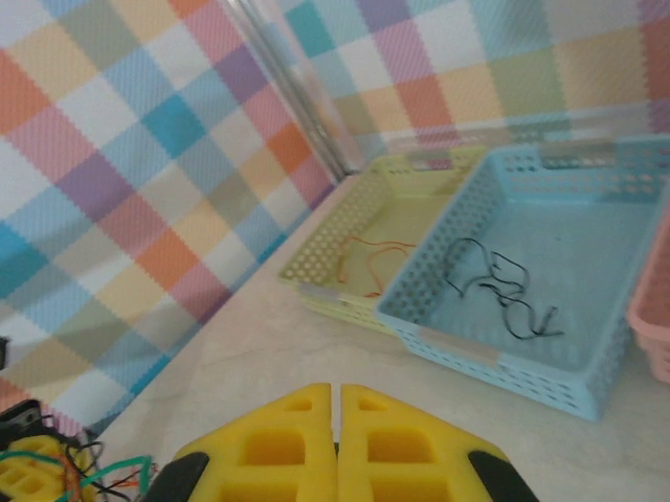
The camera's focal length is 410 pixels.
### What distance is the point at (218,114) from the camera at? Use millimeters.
The point at (218,114) sits about 789 millimetres away.

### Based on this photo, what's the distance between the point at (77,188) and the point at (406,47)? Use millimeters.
About 569 millimetres, straight-line.

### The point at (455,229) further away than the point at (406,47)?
no

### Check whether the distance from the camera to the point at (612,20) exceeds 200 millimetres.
yes

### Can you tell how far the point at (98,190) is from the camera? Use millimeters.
Roughly 682 millimetres.

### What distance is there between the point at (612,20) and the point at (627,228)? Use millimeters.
My estimate is 222 millimetres.

